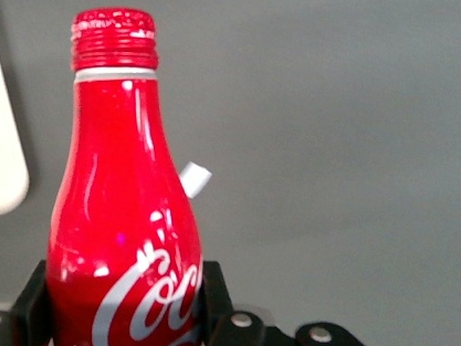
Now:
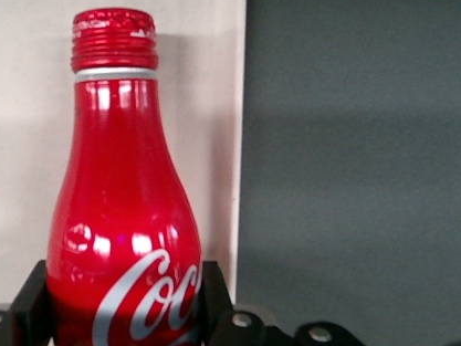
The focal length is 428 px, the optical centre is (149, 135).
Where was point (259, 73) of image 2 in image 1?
out of view
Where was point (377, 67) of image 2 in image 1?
out of view
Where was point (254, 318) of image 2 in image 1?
on the gripper
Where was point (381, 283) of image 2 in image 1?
hidden
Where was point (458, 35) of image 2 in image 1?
out of view
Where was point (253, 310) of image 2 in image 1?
on the gripper
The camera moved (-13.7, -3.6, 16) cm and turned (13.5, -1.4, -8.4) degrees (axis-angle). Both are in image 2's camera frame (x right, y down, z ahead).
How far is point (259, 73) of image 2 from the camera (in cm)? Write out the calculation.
In image 1: out of view, so can't triangulate
Estimated depth ≈ 17.4 cm
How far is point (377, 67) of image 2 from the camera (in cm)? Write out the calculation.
In image 1: out of view, so can't triangulate
Estimated depth ≈ 17.6 cm
